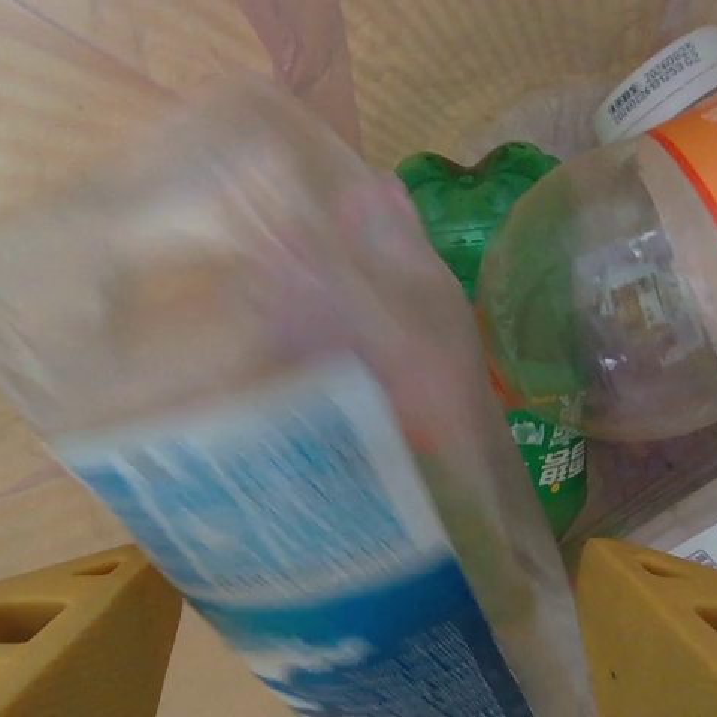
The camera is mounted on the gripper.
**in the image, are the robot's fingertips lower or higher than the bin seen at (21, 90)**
lower

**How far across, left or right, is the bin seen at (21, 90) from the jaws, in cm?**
left: 19.1 centimetres

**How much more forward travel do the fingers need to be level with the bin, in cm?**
26.8 centimetres

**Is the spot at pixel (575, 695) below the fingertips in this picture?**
yes

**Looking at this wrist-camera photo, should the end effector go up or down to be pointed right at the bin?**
up

